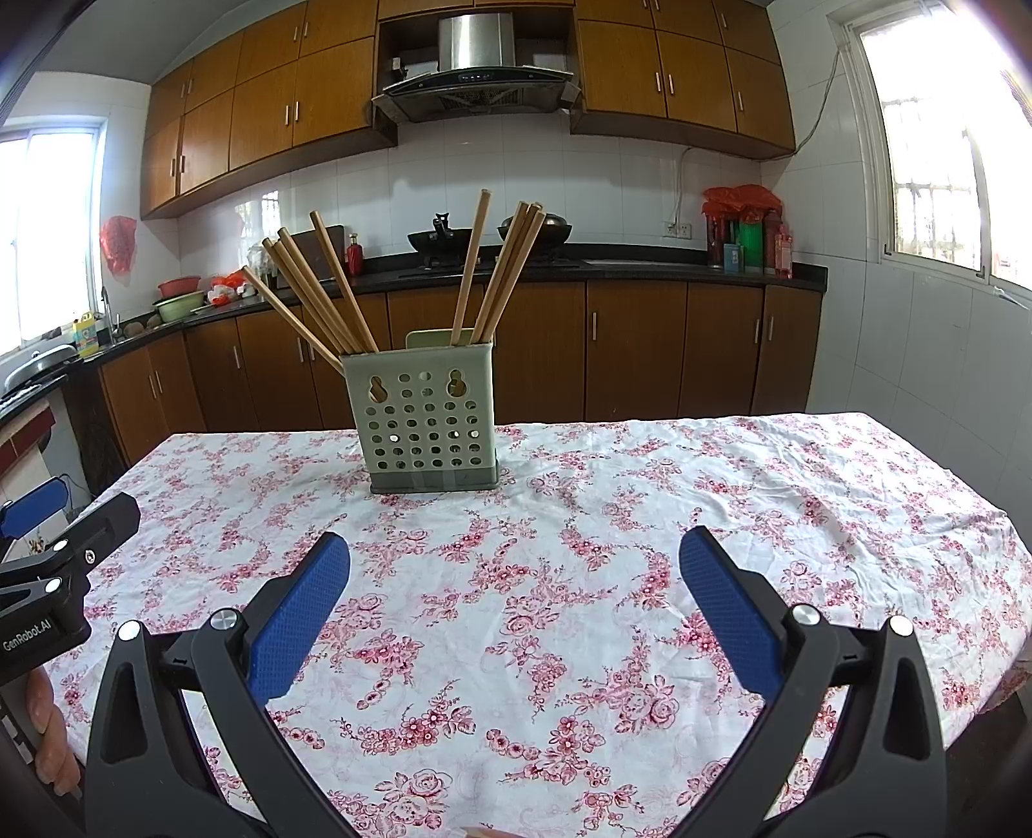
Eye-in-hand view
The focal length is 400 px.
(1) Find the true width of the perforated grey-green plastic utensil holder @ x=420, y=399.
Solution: 12.7 cm
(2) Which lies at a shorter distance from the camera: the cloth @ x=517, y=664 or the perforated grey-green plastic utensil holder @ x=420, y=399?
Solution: the cloth
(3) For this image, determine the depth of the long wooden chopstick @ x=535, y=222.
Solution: 25.1 cm
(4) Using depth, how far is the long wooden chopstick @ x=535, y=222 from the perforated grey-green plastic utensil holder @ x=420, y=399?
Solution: 17.5 cm
